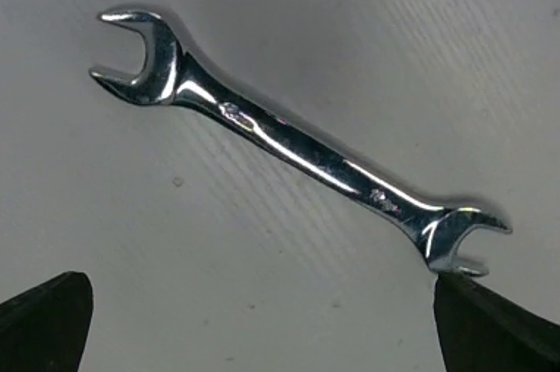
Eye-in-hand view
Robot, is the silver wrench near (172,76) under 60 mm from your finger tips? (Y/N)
N
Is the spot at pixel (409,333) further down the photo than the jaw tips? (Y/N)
Y
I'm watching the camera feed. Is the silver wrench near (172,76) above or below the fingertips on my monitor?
above
